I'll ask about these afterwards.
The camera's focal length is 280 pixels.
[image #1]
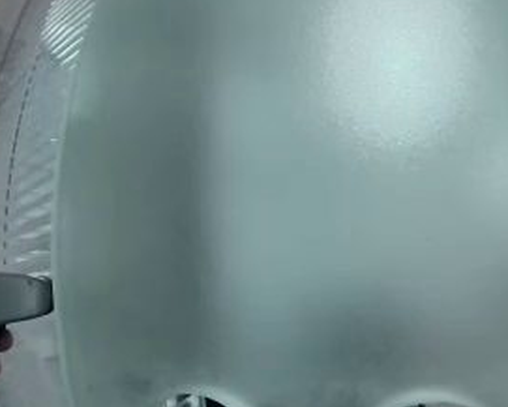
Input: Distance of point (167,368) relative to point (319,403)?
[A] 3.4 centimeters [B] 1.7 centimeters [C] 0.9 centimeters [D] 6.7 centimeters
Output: D
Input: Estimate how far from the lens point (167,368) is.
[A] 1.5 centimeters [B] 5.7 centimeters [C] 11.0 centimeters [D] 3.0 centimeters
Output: C
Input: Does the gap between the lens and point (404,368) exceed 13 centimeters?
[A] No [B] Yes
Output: A
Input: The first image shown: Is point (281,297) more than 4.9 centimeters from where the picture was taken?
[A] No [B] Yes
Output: B
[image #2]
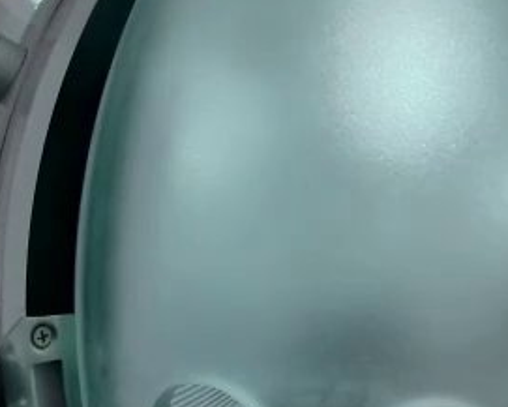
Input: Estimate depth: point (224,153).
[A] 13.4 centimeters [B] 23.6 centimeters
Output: A
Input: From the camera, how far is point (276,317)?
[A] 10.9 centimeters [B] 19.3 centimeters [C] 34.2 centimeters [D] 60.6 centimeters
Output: A
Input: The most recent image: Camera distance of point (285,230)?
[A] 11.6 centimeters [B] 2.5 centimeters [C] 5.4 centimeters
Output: A
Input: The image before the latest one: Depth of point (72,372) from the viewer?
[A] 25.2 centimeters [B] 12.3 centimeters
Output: B
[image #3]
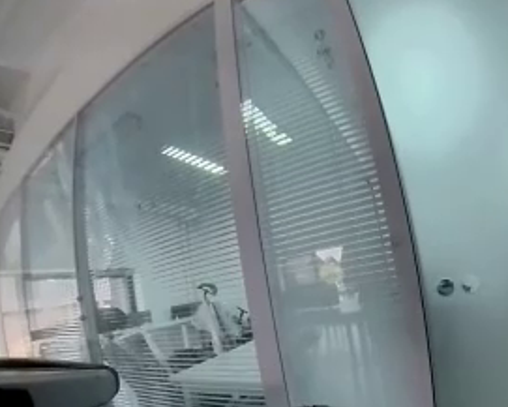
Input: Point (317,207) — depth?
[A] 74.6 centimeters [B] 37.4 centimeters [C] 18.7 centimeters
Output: A
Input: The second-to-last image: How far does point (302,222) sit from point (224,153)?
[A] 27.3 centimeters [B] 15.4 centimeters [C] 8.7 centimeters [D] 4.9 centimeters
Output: D
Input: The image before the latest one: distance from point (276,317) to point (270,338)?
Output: 0.9 centimeters
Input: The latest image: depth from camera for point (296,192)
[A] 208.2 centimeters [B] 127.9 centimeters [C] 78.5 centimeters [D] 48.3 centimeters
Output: C
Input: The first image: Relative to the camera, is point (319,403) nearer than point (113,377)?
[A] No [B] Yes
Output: B
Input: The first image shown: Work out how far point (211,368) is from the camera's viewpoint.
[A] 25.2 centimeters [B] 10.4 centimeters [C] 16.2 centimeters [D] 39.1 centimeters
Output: B
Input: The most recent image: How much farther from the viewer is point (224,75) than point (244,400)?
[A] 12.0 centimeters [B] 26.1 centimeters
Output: B
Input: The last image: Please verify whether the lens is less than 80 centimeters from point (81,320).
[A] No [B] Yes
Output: A
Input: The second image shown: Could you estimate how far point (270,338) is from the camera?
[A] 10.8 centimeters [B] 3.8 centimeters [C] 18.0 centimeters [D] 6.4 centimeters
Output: A
